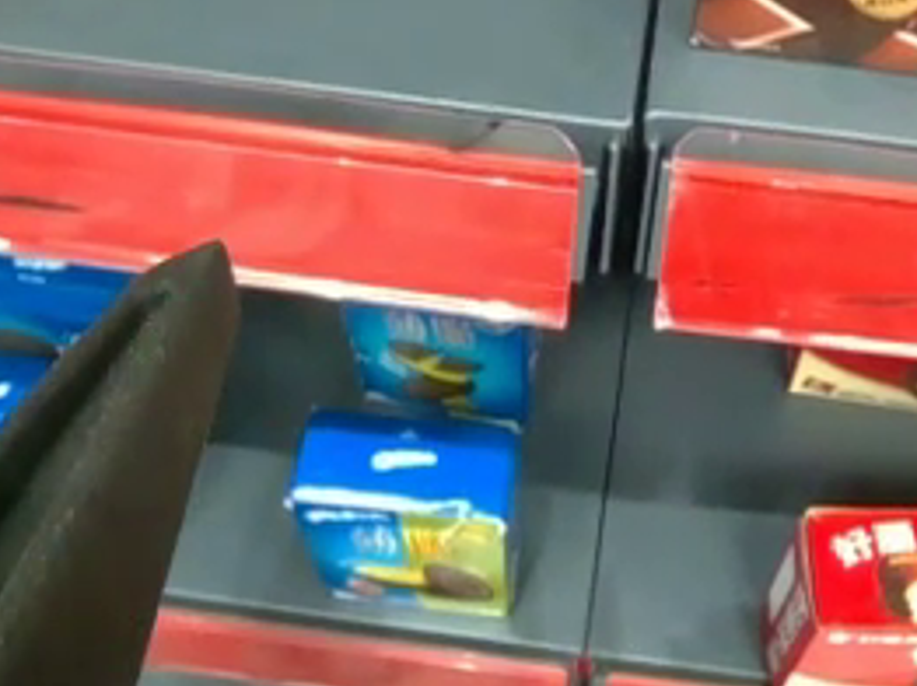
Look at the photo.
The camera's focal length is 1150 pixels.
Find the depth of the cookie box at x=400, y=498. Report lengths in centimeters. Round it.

~50 cm

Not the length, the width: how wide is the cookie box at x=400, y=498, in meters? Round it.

~0.10 m

